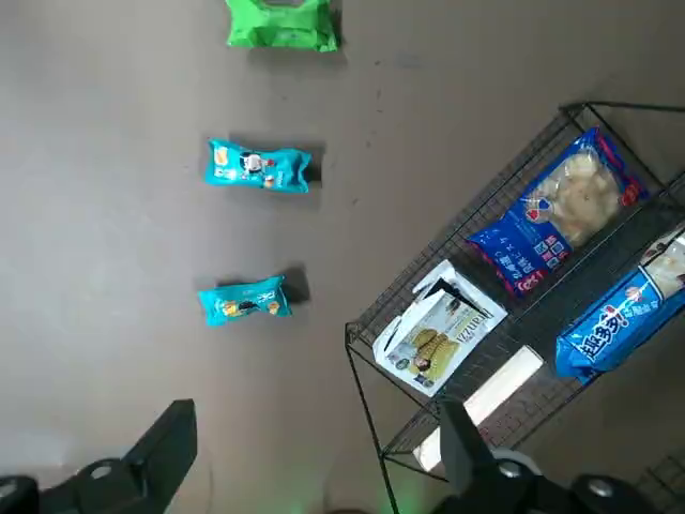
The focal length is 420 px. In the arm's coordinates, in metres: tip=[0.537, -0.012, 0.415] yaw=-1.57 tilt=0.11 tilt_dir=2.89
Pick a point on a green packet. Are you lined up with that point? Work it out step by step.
Green packet: at (303, 26)
Spot straight below the gripper: (347, 232)
Gap right in the image ~ -0.047 m
Gap up in the image ~ 0.240 m
Image right, in the arm's axes = (cos(yaw), sin(yaw)) = (cos(-1.57), sin(-1.57)) = (0.001, -1.000)
Image up, in the arm's axes = (-sin(yaw), cos(yaw)) = (1.000, 0.001)
Move = gap right * image right + gap up * image up = -0.047 * (0.001, -1.000) + 0.240 * (1.000, 0.001) = (0.240, 0.047) m
Goal = tip + move = (0.537, -0.012) + (0.240, 0.047) = (0.777, 0.035) m
Distance to move = sqrt(0.240**2 + 0.047**2) = 0.245 m
Lined up (within 0.02 m)? 0.245 >= 0.02, so no
